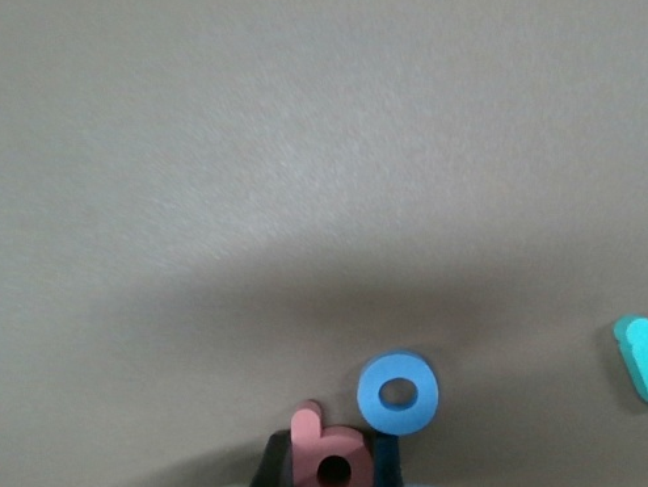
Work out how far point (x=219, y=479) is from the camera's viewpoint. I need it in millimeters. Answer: Estimated at 160 mm.
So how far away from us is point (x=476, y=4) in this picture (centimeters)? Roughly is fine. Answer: Somewhere near 15 cm.
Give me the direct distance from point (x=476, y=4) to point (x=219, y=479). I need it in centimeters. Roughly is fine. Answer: Looks like 17 cm.
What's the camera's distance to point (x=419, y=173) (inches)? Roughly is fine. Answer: It's about 6 in away.
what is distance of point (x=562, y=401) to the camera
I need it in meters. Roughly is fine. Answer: It's about 0.15 m away.
